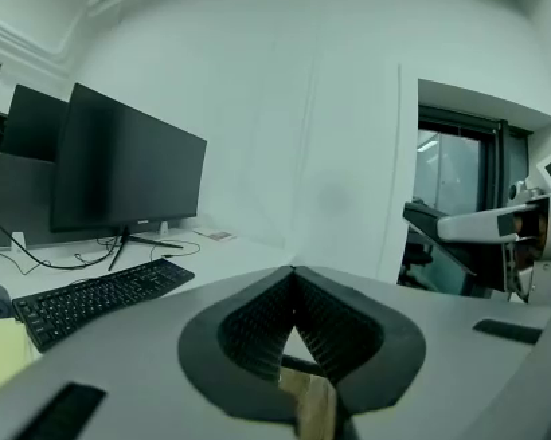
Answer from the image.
Input: Range to the spot at pixel 444,141?
Output: 102.5 cm
Input: Check which of the spot at pixel 151,125 and the spot at pixel 249,169 is farther from the camera.
Output: the spot at pixel 249,169
Input: Identify whichever of the spot at pixel 399,71 and the spot at pixel 114,58 lies farther from the camera.
Output: the spot at pixel 114,58
